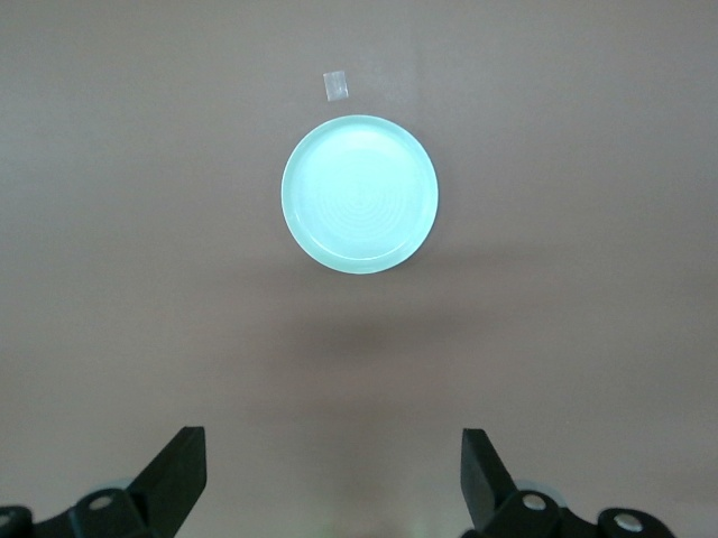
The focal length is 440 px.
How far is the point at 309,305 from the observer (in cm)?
56.1

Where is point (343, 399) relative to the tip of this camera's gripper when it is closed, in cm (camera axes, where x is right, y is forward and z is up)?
(-1.5, 42.6, -10.9)

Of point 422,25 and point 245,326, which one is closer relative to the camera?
point 422,25

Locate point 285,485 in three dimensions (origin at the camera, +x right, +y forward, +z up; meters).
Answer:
(-0.112, 0.630, -0.309)

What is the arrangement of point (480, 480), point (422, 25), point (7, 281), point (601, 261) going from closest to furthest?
point (480, 480) < point (422, 25) < point (601, 261) < point (7, 281)

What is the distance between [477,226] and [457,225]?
0.080 feet

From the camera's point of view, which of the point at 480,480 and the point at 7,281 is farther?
the point at 7,281

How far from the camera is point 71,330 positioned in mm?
585

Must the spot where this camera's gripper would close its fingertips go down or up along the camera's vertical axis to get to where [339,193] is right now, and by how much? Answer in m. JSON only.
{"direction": "up", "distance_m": 0.159}

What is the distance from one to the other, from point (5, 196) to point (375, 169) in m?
0.47

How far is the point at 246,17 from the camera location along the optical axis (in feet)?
1.56

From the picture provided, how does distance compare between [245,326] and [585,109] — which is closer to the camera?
[585,109]

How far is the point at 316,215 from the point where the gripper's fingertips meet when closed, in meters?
0.39

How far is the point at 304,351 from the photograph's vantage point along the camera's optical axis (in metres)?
0.58

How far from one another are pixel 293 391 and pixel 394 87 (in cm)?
40.6

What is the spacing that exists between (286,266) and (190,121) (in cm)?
20.4

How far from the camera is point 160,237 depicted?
0.55 metres

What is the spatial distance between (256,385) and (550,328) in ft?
1.30

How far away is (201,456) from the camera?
14.8 centimetres

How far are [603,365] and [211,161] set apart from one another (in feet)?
1.83

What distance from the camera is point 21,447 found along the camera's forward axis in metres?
0.64

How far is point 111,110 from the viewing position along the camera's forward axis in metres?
0.51

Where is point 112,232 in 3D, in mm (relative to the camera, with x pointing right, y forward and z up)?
(-317, 547, 52)

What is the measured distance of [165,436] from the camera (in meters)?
0.62

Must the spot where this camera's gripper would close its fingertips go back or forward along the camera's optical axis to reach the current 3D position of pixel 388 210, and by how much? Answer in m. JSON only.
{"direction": "forward", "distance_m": 0.359}

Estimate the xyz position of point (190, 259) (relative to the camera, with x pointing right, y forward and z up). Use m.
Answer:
(-0.219, 0.552, 0.018)

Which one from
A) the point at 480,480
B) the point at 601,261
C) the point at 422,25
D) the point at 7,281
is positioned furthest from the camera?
the point at 7,281
